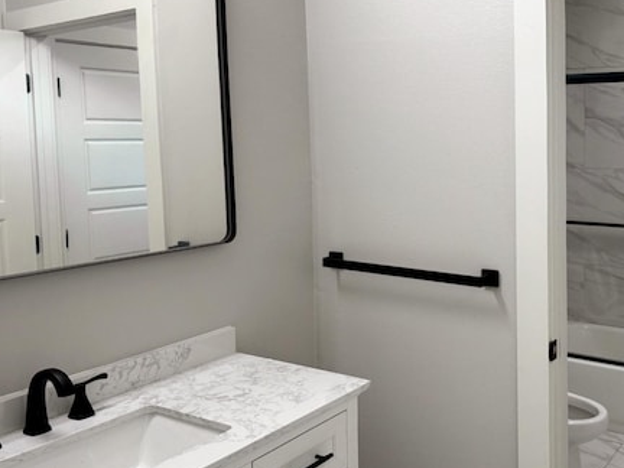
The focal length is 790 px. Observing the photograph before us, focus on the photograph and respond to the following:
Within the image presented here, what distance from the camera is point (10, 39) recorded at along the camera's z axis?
167 cm

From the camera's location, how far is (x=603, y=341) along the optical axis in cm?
400

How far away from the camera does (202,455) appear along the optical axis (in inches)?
58.5

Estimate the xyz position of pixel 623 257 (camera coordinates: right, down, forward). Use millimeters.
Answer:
(1607, 122, 3989)

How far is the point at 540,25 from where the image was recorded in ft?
6.35

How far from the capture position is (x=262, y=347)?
2350mm

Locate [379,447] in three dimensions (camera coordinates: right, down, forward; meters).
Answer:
(0.21, 0.66, 2.41)

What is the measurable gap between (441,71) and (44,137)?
103cm

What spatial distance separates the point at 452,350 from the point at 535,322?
282 millimetres

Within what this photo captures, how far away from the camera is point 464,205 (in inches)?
84.4

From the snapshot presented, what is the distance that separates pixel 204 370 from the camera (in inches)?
81.8

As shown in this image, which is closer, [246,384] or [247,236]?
[246,384]

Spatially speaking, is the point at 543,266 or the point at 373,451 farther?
the point at 373,451

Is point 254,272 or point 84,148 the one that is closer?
point 84,148

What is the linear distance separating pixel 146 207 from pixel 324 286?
0.74m

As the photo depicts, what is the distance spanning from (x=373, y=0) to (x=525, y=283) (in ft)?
2.99

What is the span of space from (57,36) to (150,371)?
81 centimetres

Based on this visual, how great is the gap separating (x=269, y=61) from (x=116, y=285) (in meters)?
0.81

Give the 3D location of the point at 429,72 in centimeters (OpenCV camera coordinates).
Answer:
(32, -44, 217)

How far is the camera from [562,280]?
2.06 meters

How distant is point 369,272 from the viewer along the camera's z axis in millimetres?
2366
